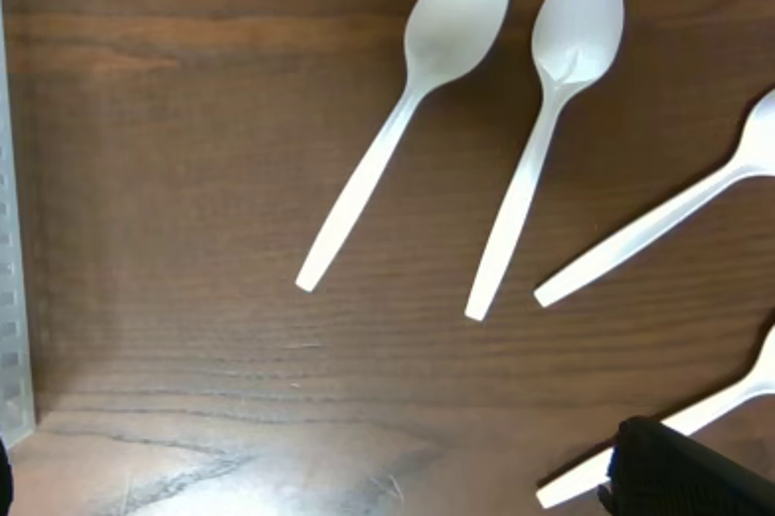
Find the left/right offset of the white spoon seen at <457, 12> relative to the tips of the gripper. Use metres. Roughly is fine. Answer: Right 0.07m
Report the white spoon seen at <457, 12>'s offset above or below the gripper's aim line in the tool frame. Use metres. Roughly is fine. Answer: Up 0.04m
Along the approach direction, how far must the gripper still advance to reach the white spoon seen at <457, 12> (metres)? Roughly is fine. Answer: 0.22m
